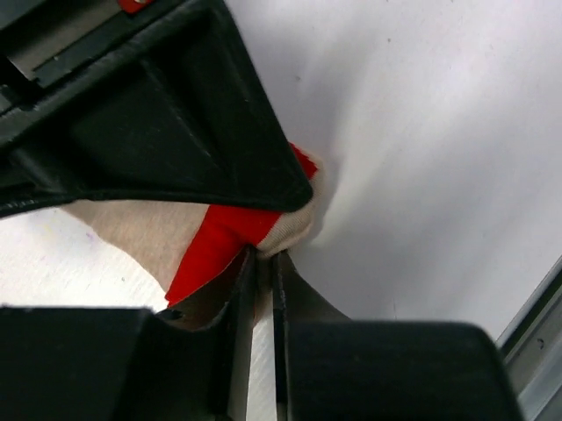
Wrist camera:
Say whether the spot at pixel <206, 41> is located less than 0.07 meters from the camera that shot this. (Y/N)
N

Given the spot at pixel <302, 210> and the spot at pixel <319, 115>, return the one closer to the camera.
the spot at pixel <302, 210>

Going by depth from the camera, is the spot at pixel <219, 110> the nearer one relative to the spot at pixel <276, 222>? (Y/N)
Y

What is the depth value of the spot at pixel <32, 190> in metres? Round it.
0.09 meters

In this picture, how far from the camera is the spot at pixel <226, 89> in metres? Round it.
0.10 meters

